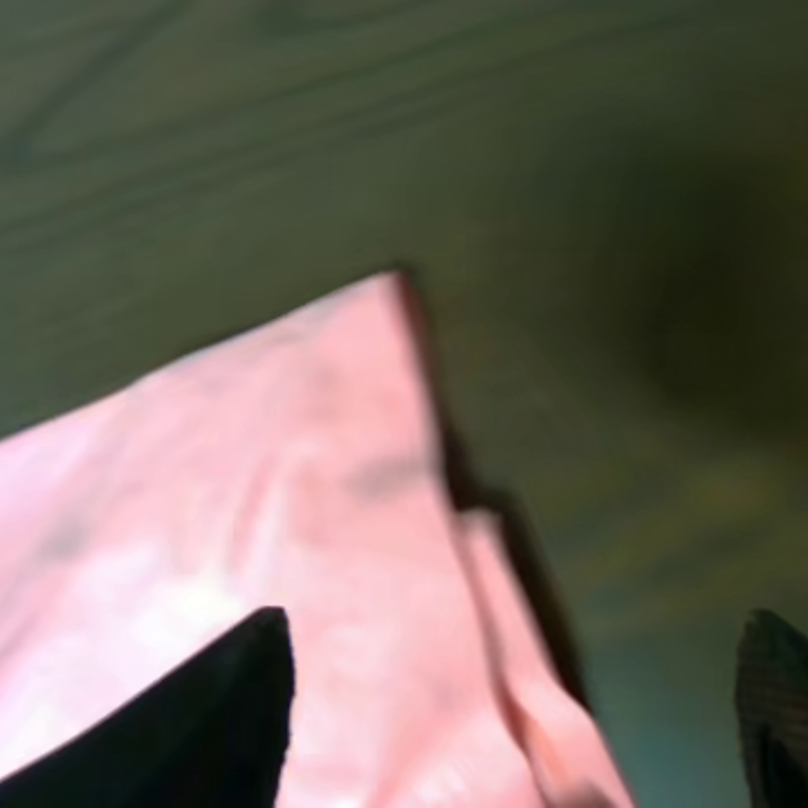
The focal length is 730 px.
In the pointing direction, the distance still to close between the jaws and the pink fabric at <23, 580> is 14 cm.
The pink fabric at <23, 580> lies to the gripper's left.
